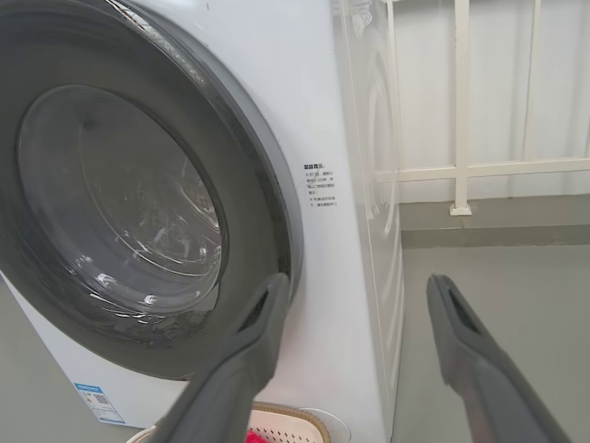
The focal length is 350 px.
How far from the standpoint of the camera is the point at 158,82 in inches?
14.36

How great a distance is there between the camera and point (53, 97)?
1.569 feet

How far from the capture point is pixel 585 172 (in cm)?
121.2

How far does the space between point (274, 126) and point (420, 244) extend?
3.327ft

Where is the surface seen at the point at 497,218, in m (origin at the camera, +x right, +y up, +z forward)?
(0.733, 0.016, 1.196)

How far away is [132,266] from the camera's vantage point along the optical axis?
0.617 metres

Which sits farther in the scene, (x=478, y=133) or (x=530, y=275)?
(x=478, y=133)

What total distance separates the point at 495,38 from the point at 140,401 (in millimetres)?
1441

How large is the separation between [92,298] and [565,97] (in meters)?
1.461

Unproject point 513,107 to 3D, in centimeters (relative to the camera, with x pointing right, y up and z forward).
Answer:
(77.3, 41.0, 119.0)

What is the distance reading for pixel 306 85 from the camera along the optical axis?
35.4 centimetres

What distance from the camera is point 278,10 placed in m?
0.338

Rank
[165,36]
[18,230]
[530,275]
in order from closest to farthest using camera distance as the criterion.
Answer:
1. [165,36]
2. [18,230]
3. [530,275]

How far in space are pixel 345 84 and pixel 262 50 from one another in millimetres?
84

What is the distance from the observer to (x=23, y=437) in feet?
2.677

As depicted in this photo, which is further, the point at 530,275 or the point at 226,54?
the point at 530,275

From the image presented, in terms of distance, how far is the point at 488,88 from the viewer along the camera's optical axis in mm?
1200

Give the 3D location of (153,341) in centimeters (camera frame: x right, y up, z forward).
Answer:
(-20.9, -17.9, 53.7)

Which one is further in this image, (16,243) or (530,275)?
(530,275)

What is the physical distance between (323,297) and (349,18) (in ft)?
1.017

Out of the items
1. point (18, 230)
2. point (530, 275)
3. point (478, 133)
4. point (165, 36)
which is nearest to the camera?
point (165, 36)

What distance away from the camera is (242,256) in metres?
0.415

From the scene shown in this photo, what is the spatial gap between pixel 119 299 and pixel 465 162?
1143 mm
